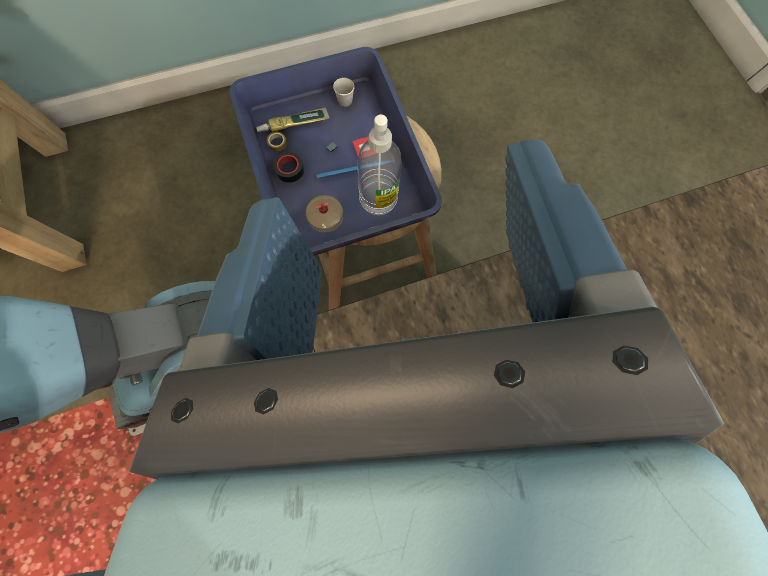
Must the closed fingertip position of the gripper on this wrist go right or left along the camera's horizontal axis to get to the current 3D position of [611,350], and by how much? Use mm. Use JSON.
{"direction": "right", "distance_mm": 30}

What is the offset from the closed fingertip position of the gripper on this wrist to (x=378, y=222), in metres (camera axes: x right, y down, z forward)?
(-0.015, -0.093, 0.550)

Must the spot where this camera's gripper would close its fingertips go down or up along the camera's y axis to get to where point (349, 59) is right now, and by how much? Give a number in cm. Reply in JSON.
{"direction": "up", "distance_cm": 40.4}

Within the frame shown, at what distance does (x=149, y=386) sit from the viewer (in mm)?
658

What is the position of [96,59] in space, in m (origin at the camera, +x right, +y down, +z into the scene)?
(-0.815, -0.647, 1.076)

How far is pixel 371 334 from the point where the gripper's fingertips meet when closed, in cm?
19.9

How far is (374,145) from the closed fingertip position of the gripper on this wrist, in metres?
0.420

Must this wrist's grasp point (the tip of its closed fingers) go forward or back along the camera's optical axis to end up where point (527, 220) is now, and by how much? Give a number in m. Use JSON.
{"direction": "back", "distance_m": 0.036}

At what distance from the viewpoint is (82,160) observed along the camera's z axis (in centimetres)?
119.4

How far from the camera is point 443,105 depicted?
1289 millimetres

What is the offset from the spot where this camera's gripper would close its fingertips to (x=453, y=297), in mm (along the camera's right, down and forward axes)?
(55, 32, 199)

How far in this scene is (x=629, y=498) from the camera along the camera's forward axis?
0.155 feet

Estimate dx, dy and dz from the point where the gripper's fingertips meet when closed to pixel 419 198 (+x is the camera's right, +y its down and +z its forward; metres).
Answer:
(0.059, -0.139, 0.563)

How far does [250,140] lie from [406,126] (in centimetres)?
27.1

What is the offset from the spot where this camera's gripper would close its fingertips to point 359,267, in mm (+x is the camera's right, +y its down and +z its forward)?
(-78, -37, 1001)

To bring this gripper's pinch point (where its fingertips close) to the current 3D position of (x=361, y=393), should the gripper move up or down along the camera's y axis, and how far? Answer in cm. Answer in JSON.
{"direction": "down", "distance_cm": 4.2}

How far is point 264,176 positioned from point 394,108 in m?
0.263

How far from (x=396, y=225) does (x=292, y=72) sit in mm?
357

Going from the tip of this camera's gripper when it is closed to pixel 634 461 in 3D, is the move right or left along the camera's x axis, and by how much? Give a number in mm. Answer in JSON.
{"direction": "right", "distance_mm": 28}

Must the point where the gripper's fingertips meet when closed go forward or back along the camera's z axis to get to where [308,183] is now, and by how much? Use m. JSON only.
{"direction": "forward", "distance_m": 0.566}
